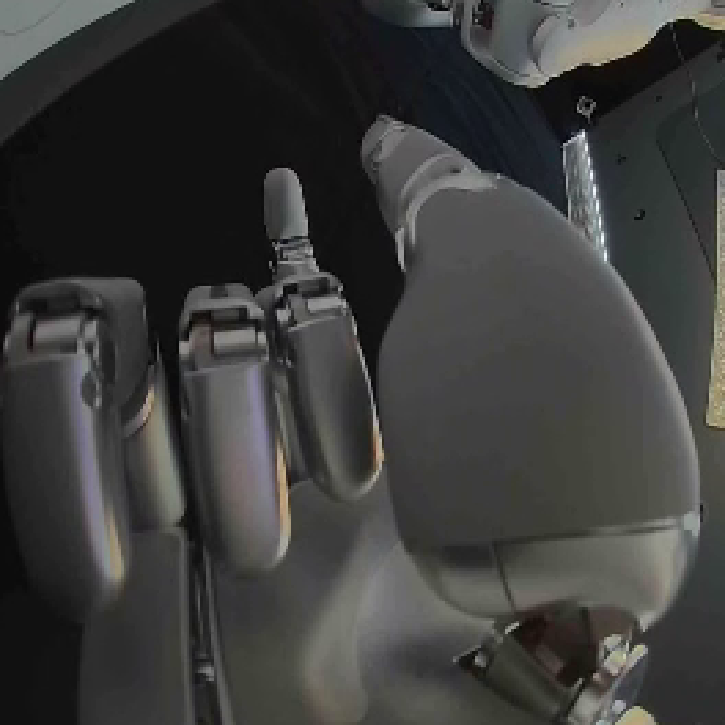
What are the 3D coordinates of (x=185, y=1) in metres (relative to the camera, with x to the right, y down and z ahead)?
(-0.183, -0.268, 0.262)

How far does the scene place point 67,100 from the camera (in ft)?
0.69

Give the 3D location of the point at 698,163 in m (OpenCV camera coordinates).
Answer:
(1.806, -0.739, 1.327)

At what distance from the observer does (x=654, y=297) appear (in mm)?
1406

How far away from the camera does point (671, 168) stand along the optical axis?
1.47 meters

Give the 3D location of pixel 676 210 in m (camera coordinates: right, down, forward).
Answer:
(1.624, -0.536, 1.400)

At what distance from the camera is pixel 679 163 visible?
142.7cm

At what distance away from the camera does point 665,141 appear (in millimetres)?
1525

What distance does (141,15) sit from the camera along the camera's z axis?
0.727ft

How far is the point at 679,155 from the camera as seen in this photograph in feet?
4.72

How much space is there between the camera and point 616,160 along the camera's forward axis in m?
1.80

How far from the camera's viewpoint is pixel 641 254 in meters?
1.53
